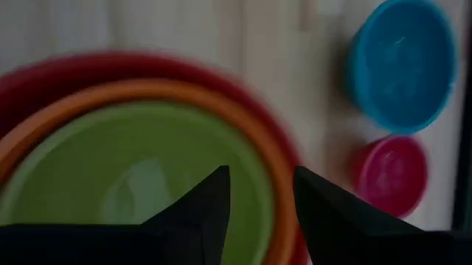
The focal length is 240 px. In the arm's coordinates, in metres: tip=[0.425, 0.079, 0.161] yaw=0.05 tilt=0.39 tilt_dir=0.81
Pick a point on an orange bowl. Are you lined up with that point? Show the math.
Orange bowl: at (123, 91)
Spot straight below the gripper: (219, 146)
Error right in the picture ≈ -0.066 m
Error up in the picture ≈ 0.040 m
Picture right, in the arm's axes = (cos(yaw), sin(yaw)) = (cos(0.05), sin(0.05)) = (0.999, 0.050)
Picture up, in the arm's axes = (-sin(yaw), cos(yaw)) = (-0.050, 0.999)
Move = error right * picture right + error up * picture up = -0.066 * (0.999, 0.050) + 0.040 * (-0.050, 0.999) = (-0.068, 0.037) m
Goal = tip + move = (0.425, 0.079) + (-0.068, 0.037) = (0.357, 0.116) m
Length of the move = sqrt((-0.068)^2 + 0.037^2) = 0.077 m
Lined up (within 0.02 m)? 0.077 >= 0.02, so no
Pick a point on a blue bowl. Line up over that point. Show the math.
Blue bowl: at (402, 52)
Spot straight below the gripper: (219, 146)
Error right in the picture ≈ 0.252 m
Error up in the picture ≈ 0.105 m
Picture right, in the arm's axes = (cos(yaw), sin(yaw)) = (cos(0.05), sin(0.05)) = (0.999, 0.050)
Picture up, in the arm's axes = (-sin(yaw), cos(yaw)) = (-0.050, 0.999)
Move = error right * picture right + error up * picture up = 0.252 * (0.999, 0.050) + 0.105 * (-0.050, 0.999) = (0.246, 0.117) m
Goal = tip + move = (0.425, 0.079) + (0.246, 0.117) = (0.671, 0.196) m
Length of the move = sqrt(0.246^2 + 0.117^2) = 0.272 m
Lined up before the move (within 0.02 m)? 0.272 >= 0.02, so no
